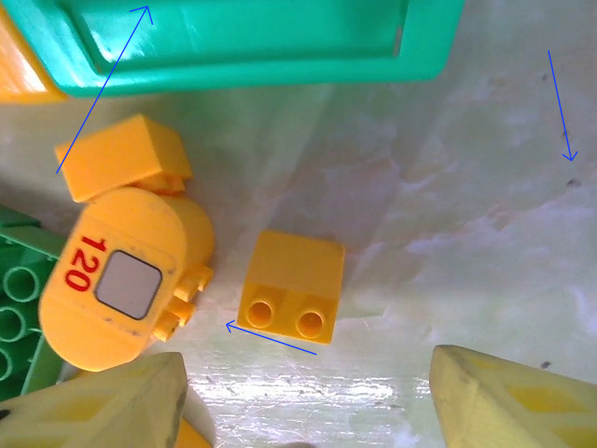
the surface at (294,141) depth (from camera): 14.3 cm
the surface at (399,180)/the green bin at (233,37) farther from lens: the surface at (399,180)
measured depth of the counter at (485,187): 14.0 cm
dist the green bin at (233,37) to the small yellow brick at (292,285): 7.9 cm
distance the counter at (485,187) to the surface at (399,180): 3.3 cm
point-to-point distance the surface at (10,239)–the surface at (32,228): 1.5 cm
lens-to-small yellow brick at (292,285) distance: 12.5 cm
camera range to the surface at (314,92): 14.2 cm
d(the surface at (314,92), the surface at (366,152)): 3.1 cm
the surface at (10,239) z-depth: 12.9 cm
